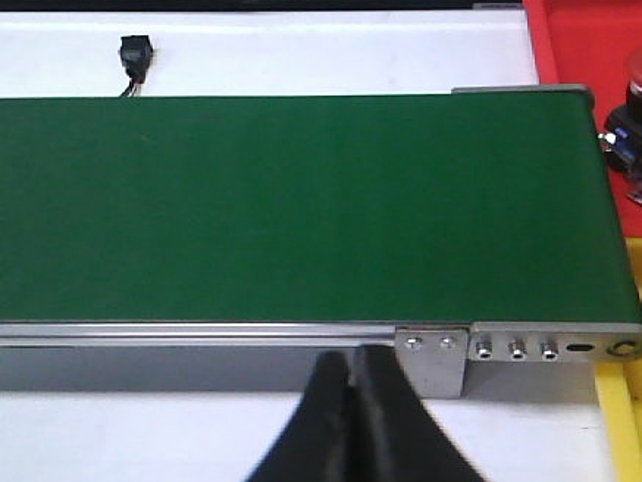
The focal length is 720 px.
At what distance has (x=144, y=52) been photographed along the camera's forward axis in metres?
0.54

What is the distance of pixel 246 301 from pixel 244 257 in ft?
0.08

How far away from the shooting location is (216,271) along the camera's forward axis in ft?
1.14

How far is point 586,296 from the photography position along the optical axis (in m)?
0.32

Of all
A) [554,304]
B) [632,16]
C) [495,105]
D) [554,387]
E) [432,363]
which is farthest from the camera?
[632,16]

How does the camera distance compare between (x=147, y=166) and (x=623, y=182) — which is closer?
(x=147, y=166)

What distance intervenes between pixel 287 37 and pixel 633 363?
1.124 feet

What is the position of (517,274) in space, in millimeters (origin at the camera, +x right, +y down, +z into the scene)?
(91, 15, 333)

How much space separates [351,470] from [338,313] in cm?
24.6

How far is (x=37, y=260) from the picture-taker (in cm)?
35.9

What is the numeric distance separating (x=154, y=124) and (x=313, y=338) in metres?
0.16

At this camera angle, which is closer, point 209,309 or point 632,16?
point 209,309

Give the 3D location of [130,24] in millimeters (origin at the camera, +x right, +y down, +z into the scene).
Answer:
(-152, -173, 578)

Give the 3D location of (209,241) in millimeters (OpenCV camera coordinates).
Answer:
(-55, 0, 358)

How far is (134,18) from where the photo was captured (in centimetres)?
58.3

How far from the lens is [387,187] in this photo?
0.37 metres

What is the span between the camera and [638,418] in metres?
0.36

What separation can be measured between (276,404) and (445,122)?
0.18 m

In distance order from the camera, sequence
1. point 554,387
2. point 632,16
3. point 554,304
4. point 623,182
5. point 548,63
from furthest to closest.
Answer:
point 632,16, point 548,63, point 623,182, point 554,387, point 554,304

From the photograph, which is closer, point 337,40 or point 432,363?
point 432,363

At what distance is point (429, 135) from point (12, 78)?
1.108ft

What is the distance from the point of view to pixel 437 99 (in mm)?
404

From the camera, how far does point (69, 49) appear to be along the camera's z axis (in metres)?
0.56
